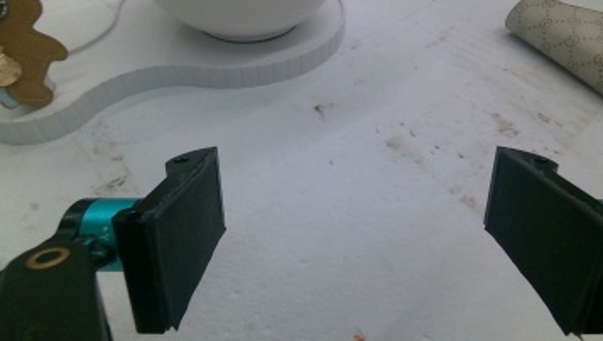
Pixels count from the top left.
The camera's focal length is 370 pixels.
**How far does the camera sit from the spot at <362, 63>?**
Looks like 25.7 centimetres.

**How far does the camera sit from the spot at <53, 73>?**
Looks like 22.0 centimetres.

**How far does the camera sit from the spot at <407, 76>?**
Looks like 24.9 centimetres.

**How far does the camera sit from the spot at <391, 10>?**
Looks like 30.9 centimetres.

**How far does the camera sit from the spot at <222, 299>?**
Looks like 14.9 centimetres.

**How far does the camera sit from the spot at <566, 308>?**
Looks like 7.4 centimetres.

